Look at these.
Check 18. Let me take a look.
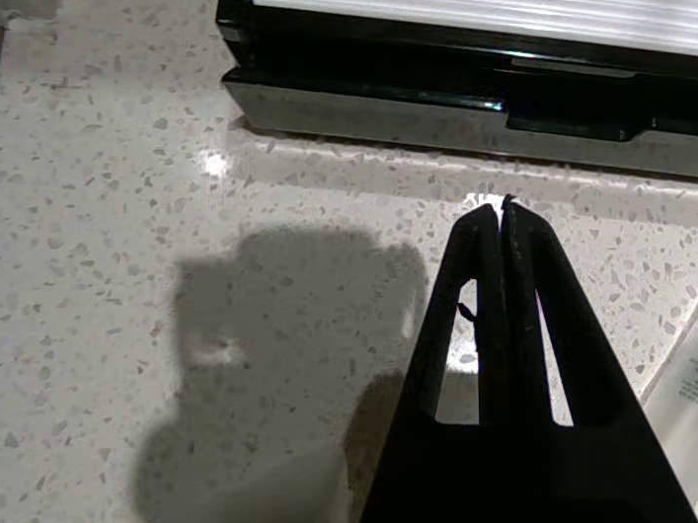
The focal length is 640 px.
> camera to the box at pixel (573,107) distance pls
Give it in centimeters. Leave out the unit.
19.0
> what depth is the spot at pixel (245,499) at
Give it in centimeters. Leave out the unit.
21.1
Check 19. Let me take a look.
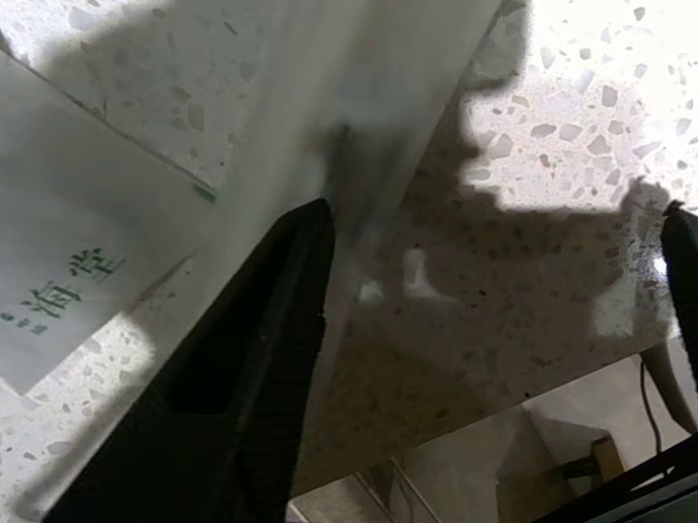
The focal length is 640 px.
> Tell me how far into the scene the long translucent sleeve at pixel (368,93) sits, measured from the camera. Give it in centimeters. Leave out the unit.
13.0
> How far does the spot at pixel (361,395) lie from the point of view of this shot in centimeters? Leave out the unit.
16.4
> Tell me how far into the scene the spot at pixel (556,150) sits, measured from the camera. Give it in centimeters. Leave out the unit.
13.0
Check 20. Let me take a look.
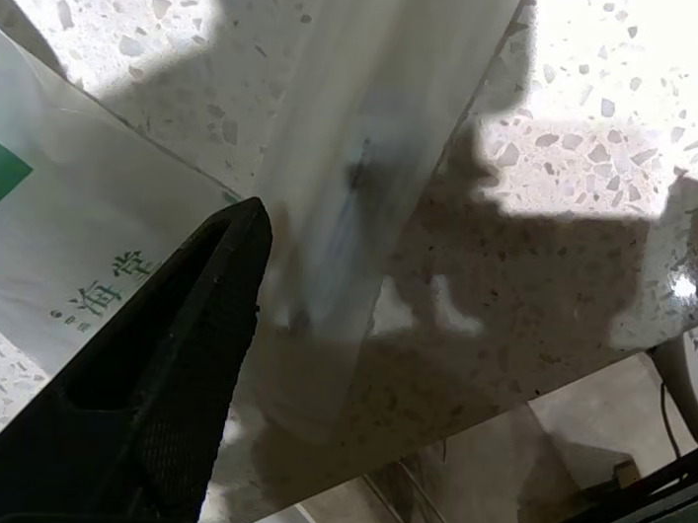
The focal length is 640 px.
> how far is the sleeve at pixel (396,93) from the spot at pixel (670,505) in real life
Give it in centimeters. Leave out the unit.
19.5
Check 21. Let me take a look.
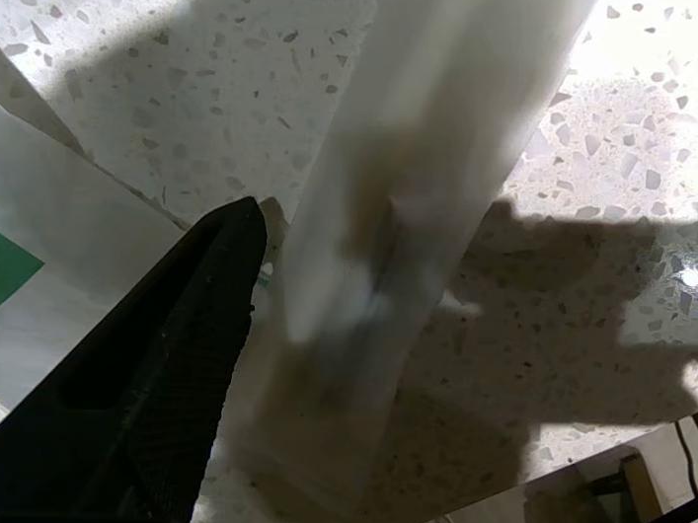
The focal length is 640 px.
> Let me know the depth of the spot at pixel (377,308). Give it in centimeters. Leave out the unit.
14.7
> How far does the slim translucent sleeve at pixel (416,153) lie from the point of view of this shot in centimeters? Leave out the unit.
12.8
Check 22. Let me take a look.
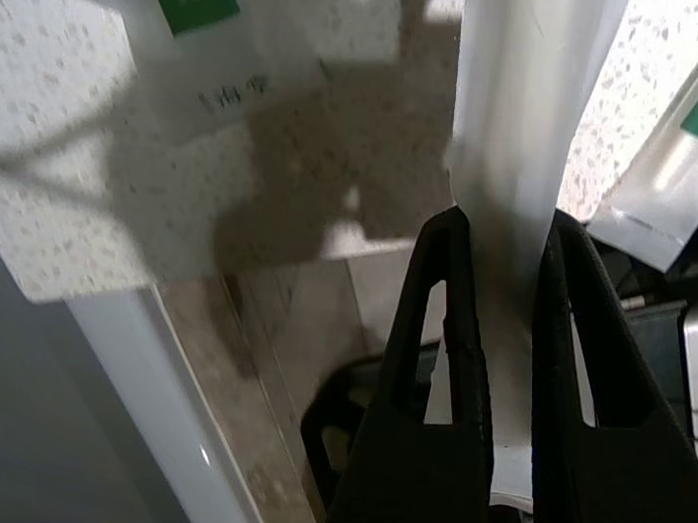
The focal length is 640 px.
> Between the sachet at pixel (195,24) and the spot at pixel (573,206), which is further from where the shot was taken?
spot at pixel (573,206)
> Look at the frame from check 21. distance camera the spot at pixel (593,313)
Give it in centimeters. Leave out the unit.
13.9
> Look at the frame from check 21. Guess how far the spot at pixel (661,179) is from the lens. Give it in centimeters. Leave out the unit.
12.4
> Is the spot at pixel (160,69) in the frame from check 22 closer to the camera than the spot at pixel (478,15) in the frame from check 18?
Nope
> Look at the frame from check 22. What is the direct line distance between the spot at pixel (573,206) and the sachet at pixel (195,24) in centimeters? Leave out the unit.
16.4
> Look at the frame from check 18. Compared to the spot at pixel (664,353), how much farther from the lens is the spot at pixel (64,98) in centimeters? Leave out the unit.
3.6
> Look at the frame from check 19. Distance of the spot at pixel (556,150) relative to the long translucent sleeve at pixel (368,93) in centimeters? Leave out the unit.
4.1
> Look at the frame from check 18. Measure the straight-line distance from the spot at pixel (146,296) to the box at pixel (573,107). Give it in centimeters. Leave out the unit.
16.2
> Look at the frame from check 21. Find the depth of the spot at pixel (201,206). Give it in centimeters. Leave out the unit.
14.2
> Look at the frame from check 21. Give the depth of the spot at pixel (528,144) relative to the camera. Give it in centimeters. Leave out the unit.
12.5
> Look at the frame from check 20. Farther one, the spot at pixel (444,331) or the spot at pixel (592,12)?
spot at pixel (444,331)
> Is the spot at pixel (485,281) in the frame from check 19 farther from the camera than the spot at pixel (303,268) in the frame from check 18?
Nope
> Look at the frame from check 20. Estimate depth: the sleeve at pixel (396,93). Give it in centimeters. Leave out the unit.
14.0
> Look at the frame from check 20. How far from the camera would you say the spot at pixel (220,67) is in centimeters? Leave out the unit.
14.4
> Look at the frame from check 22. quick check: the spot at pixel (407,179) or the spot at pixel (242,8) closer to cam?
spot at pixel (242,8)
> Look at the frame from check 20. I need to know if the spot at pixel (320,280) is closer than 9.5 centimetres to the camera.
Nope
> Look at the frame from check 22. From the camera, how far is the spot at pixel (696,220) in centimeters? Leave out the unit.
25.7
